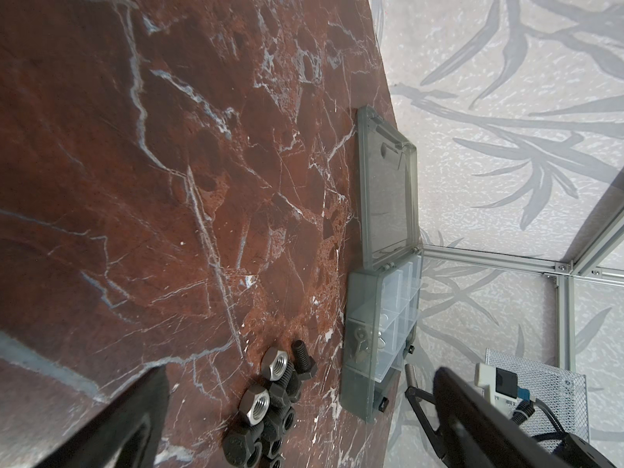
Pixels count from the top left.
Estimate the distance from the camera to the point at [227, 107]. Roughly 0.172 metres from the viewpoint.
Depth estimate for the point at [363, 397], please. Maybe 0.361 metres.
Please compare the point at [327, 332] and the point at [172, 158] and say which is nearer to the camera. That's the point at [172, 158].
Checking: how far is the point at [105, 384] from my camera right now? I'd estimate 0.127 metres.
